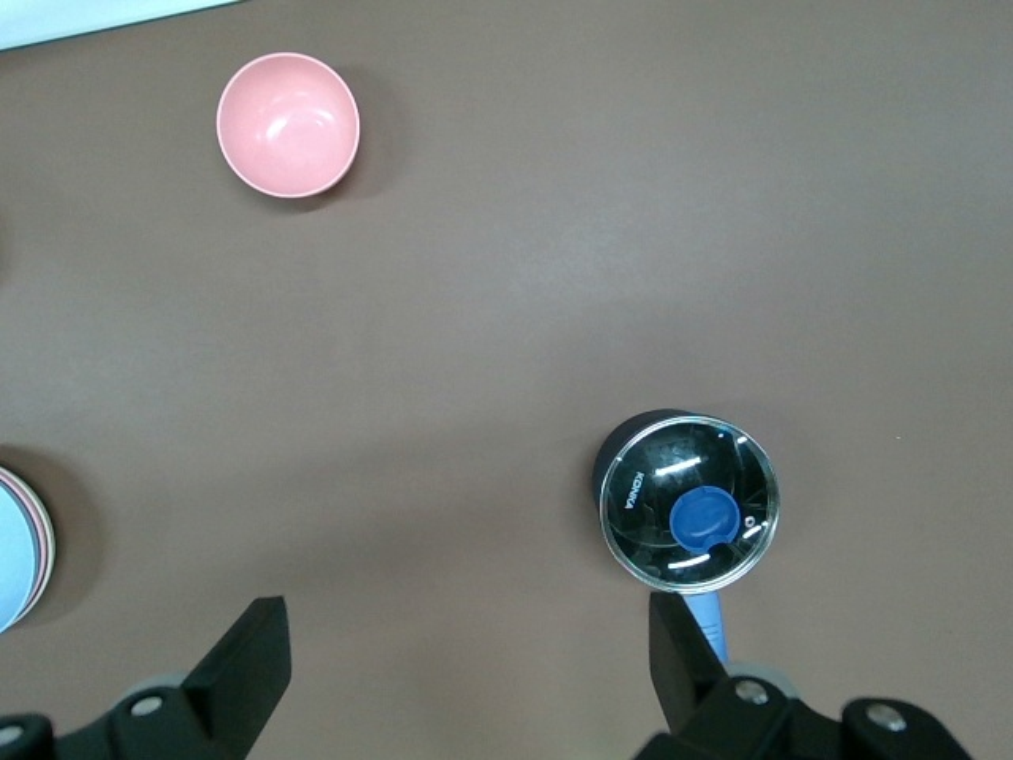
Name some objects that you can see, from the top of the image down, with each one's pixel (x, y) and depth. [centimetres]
1. pink bowl: [288, 125], 62.0 cm
2. blue pot with lid: [687, 502], 54.0 cm
3. light blue plate: [19, 558], 61.6 cm

